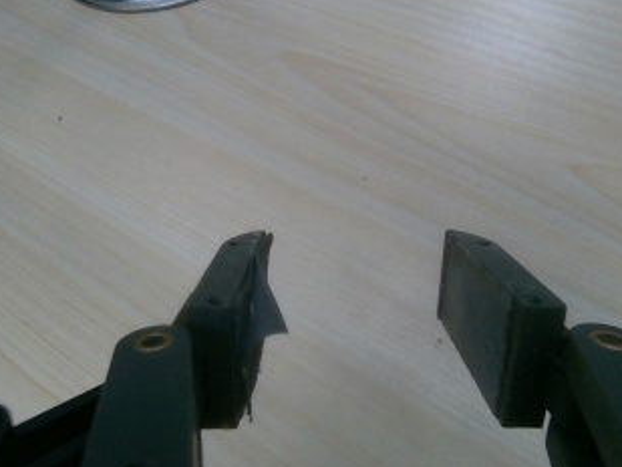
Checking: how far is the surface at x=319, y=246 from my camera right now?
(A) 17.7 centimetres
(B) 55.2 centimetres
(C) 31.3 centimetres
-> (A) 17.7 centimetres
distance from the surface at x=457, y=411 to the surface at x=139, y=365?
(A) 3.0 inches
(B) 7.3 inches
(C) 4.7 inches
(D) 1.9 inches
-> (C) 4.7 inches
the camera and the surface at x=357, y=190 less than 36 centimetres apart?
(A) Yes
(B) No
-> (A) Yes
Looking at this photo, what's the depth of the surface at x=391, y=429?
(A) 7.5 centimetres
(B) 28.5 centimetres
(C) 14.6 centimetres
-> (C) 14.6 centimetres
